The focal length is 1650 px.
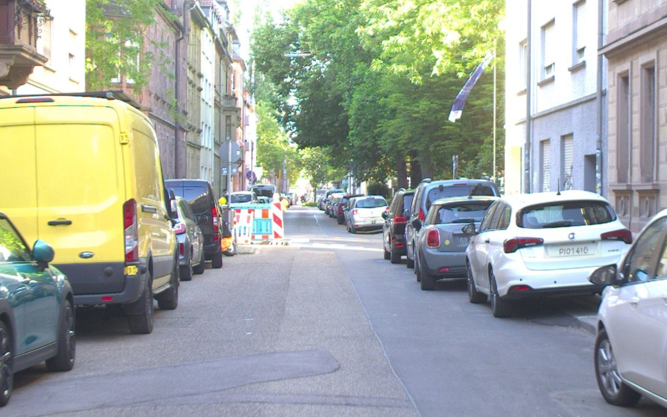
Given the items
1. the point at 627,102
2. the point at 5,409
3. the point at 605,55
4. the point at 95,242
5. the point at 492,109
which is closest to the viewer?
the point at 5,409

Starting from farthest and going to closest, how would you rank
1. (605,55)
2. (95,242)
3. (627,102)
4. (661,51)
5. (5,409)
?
1. (605,55)
2. (627,102)
3. (661,51)
4. (95,242)
5. (5,409)

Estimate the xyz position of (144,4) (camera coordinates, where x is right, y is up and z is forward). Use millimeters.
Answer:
(-6713, 7192, 58517)

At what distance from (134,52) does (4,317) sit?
171ft

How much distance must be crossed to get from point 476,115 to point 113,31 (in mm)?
21716

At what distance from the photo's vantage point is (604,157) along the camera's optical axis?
110 feet

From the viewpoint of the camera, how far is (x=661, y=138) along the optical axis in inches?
1090

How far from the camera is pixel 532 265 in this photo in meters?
19.7

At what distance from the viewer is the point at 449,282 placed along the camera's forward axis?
25904 millimetres

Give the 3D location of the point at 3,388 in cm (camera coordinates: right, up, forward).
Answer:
(-226, -123, 1130)

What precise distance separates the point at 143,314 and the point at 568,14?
74.4ft

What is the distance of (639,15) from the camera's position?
1157 inches

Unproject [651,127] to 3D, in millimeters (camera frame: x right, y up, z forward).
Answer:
(5451, 1374, 28214)

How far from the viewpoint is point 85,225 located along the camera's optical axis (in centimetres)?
1653

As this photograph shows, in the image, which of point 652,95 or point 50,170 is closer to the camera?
point 50,170

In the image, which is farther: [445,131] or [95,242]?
[445,131]

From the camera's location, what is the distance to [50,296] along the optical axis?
12705 millimetres

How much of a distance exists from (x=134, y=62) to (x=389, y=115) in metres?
26.6

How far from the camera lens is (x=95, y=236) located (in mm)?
16567

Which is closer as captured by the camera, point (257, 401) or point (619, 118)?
point (257, 401)

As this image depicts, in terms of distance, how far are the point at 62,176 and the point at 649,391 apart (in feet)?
24.3

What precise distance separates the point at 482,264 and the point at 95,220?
27.0 feet

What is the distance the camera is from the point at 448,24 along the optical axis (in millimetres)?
49945
